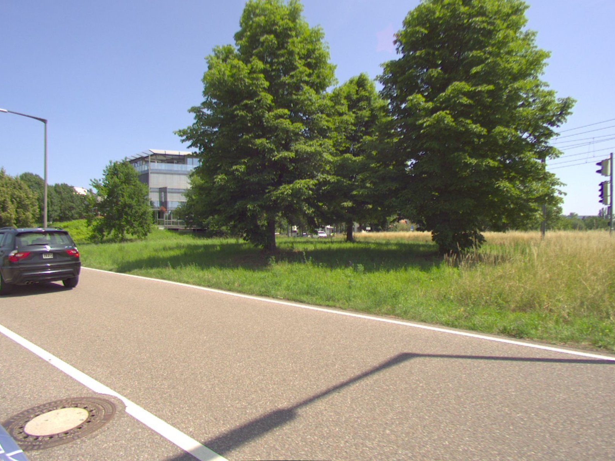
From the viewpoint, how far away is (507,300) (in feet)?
23.9

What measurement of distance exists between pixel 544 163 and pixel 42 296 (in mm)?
14916

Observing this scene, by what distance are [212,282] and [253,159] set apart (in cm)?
608

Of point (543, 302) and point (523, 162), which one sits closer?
point (543, 302)

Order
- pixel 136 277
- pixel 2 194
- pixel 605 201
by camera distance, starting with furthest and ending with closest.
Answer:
pixel 2 194, pixel 605 201, pixel 136 277

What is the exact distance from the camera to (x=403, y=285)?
9152mm

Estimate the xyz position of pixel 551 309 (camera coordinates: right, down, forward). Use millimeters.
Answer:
(4258, 1343, 6975)

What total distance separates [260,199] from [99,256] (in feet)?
21.5

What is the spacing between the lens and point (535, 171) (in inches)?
511

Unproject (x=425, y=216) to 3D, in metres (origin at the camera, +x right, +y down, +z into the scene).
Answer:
(4.53, -0.51, 15.10)

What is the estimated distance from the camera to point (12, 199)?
49104 mm

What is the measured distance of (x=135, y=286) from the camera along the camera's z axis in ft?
35.2

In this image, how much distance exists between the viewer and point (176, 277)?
12.1 meters

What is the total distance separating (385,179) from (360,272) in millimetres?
5208

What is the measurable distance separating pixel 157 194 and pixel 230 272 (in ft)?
201

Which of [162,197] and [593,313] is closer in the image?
[593,313]

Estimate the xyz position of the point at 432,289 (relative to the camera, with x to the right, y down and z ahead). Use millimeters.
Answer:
(2925, 1357, 9208)

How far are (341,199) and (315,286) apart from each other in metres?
8.26

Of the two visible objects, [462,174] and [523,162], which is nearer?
[523,162]

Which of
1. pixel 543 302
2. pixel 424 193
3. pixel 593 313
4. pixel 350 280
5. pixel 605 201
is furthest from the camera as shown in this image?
pixel 605 201

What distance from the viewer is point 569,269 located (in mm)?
8461

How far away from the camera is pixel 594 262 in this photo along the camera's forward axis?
28.3 ft

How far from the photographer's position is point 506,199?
12411mm
